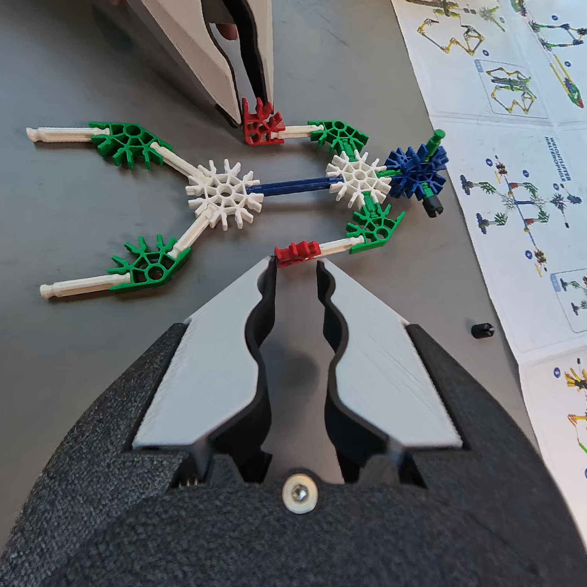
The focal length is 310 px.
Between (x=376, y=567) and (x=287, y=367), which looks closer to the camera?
(x=376, y=567)

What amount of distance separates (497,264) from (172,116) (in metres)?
0.226

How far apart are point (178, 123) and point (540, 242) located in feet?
0.865

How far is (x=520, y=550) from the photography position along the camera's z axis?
0.048 metres

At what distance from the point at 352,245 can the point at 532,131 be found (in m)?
0.235

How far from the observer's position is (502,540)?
0.046 meters

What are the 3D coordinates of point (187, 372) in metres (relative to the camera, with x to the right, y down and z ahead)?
(-0.027, 0.020, 0.080)

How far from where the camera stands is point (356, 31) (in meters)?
0.233

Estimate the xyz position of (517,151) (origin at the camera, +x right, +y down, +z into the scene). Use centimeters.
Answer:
(18.5, -11.8, 25.2)

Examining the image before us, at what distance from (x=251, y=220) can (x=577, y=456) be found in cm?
24.5

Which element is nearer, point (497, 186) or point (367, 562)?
point (367, 562)

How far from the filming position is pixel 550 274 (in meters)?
0.226

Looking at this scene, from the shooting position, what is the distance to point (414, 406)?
70 mm

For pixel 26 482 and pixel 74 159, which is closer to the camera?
pixel 26 482

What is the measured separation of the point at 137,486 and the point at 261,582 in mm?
28

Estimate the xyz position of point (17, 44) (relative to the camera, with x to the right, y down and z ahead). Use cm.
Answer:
(-13.6, -12.3, 15.6)

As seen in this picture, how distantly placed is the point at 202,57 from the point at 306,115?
2.97 inches

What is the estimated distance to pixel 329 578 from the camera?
0.043 metres

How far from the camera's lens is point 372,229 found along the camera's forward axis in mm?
167

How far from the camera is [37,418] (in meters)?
0.120

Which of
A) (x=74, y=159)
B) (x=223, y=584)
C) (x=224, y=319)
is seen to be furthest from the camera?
(x=74, y=159)

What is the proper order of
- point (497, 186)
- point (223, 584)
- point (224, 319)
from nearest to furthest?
point (223, 584)
point (224, 319)
point (497, 186)

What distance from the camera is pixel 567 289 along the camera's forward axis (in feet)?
0.745
